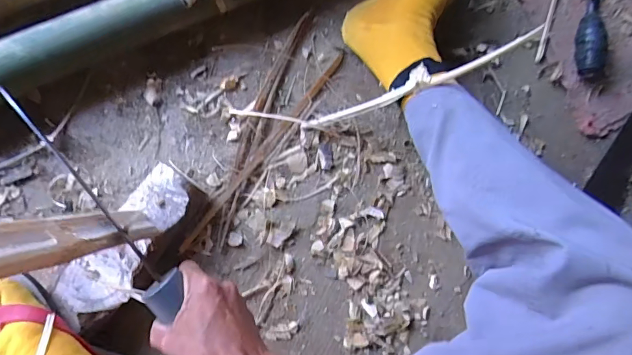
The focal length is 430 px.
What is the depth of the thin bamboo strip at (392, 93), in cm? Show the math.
Edge pixels: (229, 113), (545, 28)
Real size ≈ 37.9 cm
Size in the image = sqrt((545 - 229)^2 + (113 - 28)^2) = 327 px
Distance = focal length * real size / size in the image = 430 * 37.9 / 327 = 49.8 cm
